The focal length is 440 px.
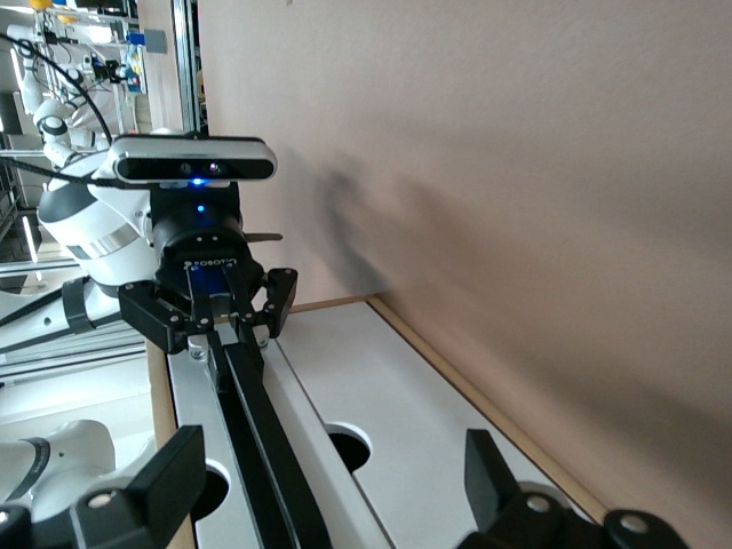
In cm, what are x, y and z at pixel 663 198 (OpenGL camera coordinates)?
(12.3, 3.3, -18.4)

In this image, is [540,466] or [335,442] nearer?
[540,466]

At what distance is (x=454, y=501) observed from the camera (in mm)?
223

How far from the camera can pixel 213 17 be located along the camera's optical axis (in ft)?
3.107

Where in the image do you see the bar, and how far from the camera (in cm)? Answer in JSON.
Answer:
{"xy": [257, 434], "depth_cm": 21.4}

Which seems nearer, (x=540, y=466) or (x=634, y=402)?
(x=634, y=402)

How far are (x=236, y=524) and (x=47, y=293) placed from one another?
42.7cm

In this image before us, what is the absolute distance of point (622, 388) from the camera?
0.211 meters

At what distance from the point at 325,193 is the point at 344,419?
0.305m

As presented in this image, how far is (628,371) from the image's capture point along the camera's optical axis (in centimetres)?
20.7

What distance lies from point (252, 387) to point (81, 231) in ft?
0.927

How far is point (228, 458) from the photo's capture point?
238 millimetres

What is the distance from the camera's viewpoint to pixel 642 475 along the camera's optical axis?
208mm

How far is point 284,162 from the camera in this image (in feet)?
2.078

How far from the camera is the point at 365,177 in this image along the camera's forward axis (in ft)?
1.382

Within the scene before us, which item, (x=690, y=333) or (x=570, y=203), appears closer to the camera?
(x=690, y=333)

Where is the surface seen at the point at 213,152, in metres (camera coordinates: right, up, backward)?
(-0.115, 0.092, -0.326)

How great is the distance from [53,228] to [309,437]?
336mm
